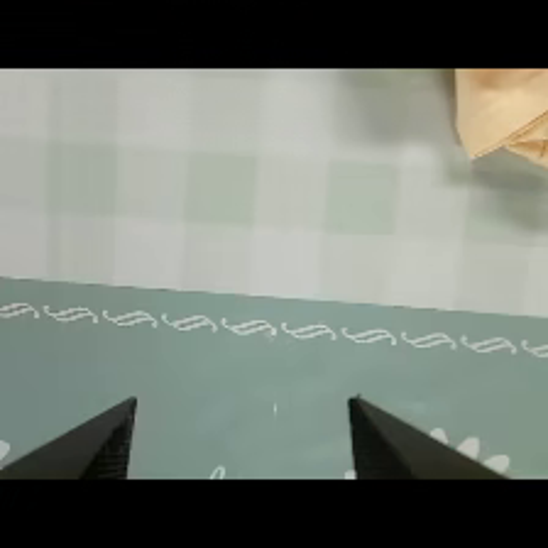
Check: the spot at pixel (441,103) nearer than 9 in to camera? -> no
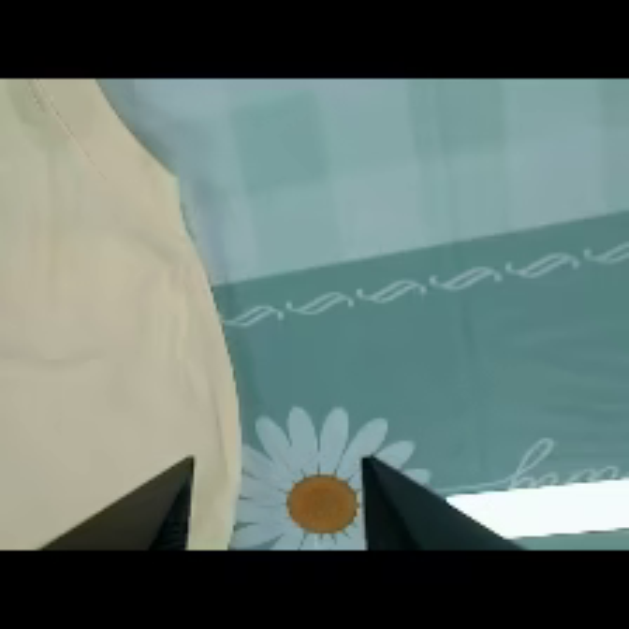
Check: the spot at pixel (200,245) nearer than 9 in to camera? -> no
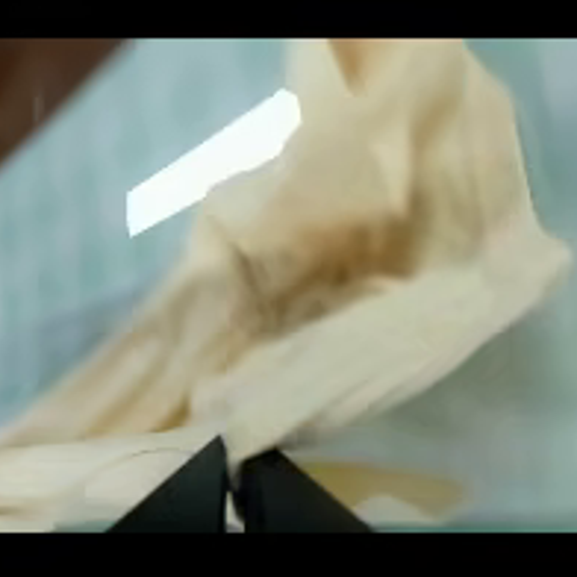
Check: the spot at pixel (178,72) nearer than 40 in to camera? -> yes
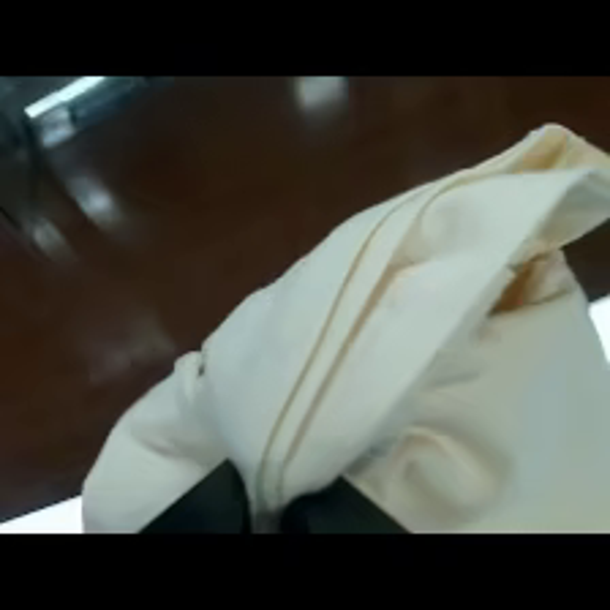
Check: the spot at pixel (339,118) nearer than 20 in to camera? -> no
